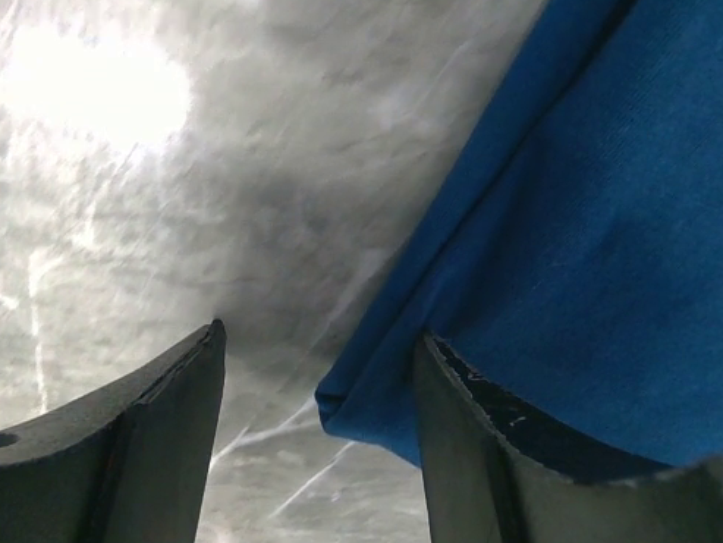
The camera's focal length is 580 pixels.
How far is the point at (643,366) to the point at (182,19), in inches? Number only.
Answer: 5.6
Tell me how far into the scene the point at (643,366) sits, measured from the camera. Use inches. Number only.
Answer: 6.2
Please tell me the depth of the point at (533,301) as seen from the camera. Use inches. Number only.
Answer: 5.7
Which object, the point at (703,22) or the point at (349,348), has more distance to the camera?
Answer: point at (349,348)
